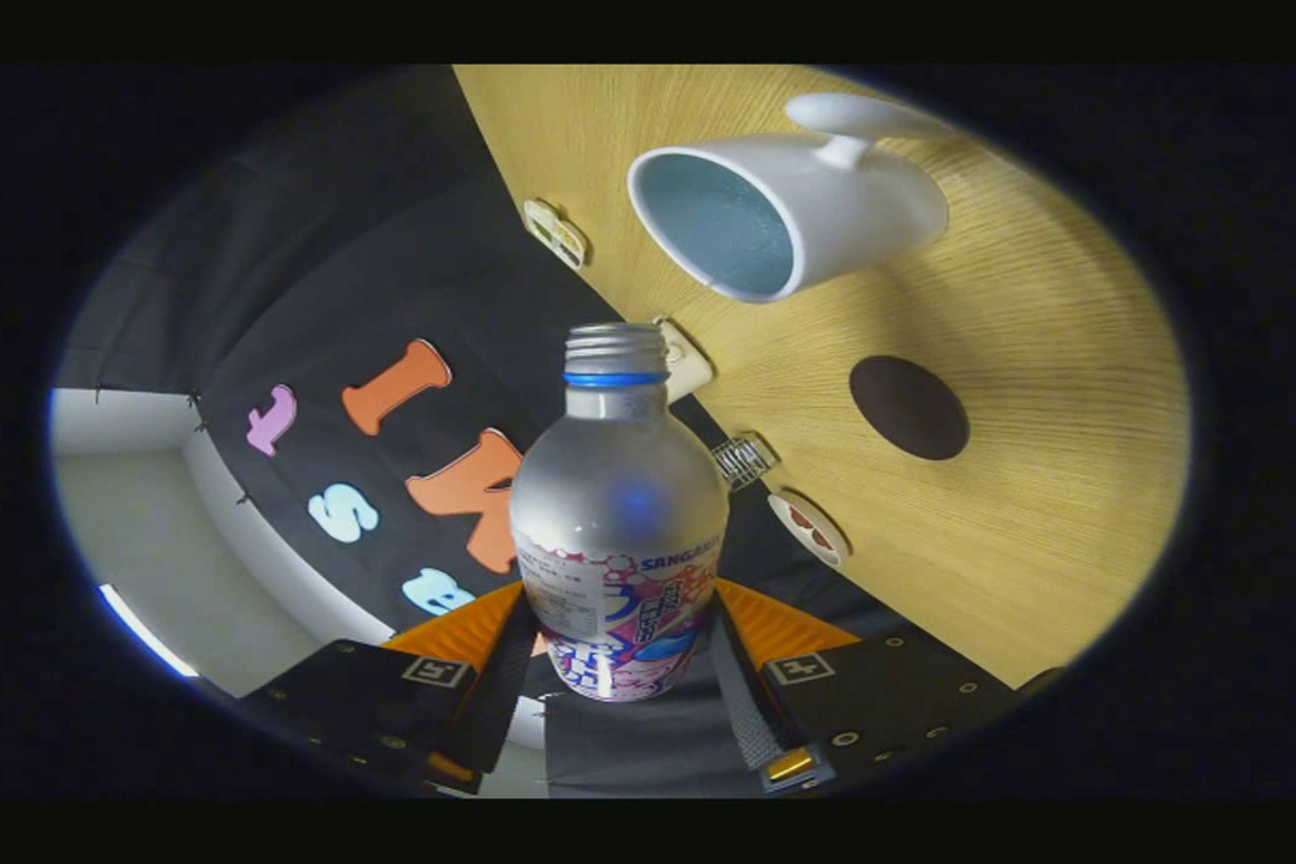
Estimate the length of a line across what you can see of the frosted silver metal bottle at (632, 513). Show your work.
Actual size ≈ 5.9 cm
Endpoints: (510, 513), (726, 513)
Size in the image = 726 − 510 = 216 px
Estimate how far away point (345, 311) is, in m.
0.700
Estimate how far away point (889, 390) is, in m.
0.188
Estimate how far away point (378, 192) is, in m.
0.574
